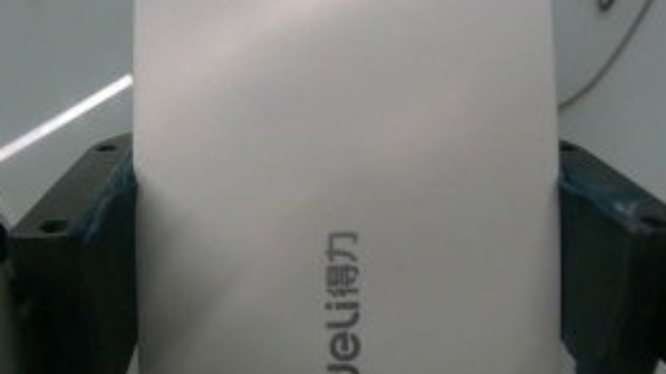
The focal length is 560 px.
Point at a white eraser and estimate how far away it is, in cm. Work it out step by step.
Position in the image: (349, 219)
Opposite edges: (139, 207), (557, 207)
Size in pixels = 557 - 139 = 418 px
Actual size ≈ 7.1 cm
Depth = focal length · actual size / size in pixels = 560 · 7.1 / 418 = 9.5 cm
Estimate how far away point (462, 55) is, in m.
0.095
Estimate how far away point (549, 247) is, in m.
0.094
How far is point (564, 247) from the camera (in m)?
0.094
